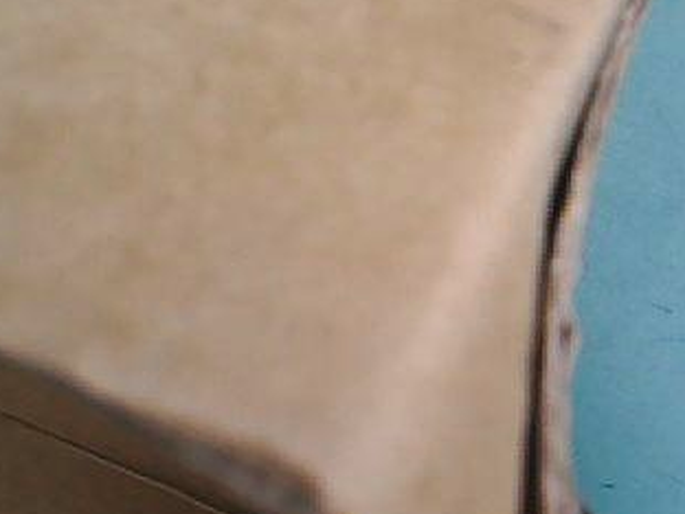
Question: please estimate depth for the point at [653, 455]
[mm] Answer in a sentence.
Answer: The depth is 321 mm.

Question: The point at [602, 293] — depth? [mm] Tell me briefly.
Answer: Looks like 329 mm.

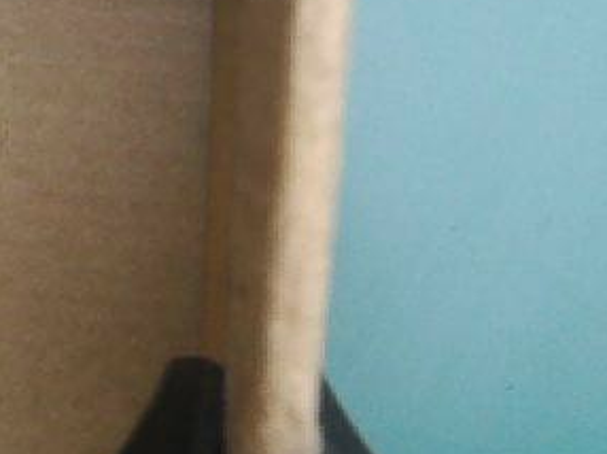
Question: please estimate depth for the point at [410, 306]
[mm] Answer in a sentence.
Answer: The depth is 226 mm.

Question: The point at [497, 278] — depth? [mm] Tell me briefly.
Answer: Looks like 229 mm.

